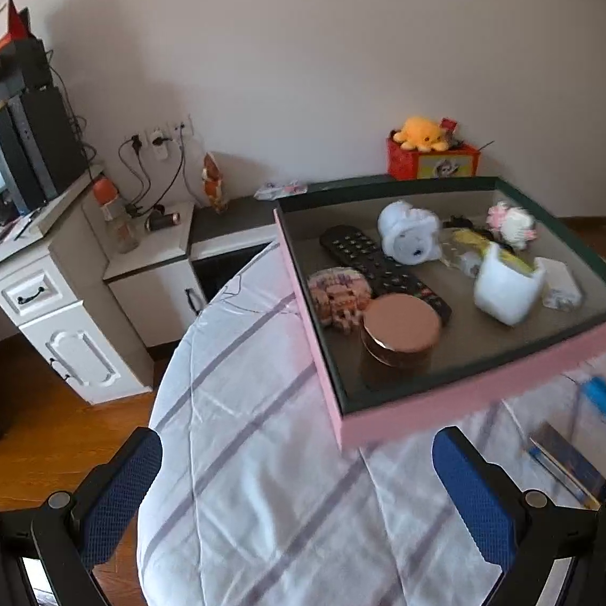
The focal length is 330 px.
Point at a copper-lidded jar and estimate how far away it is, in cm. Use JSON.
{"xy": [401, 329], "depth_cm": 17.6}
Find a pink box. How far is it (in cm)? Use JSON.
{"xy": [484, 361], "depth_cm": 15.5}
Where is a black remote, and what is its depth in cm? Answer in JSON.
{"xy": [354, 250], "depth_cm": 29.0}
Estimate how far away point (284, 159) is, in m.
1.117
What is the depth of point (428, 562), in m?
0.134
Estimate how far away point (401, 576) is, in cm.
13.1
